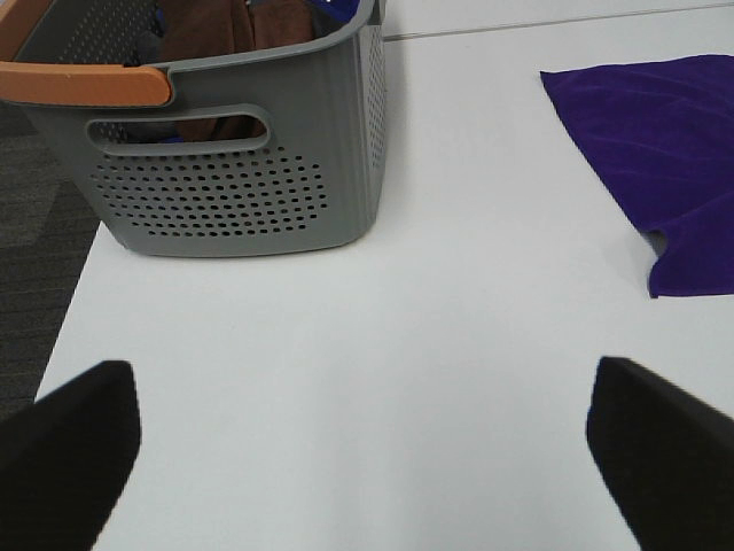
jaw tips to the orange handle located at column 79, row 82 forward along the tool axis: 259 millimeters
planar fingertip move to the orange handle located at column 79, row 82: 168 millimeters to the left, 45 millimeters up
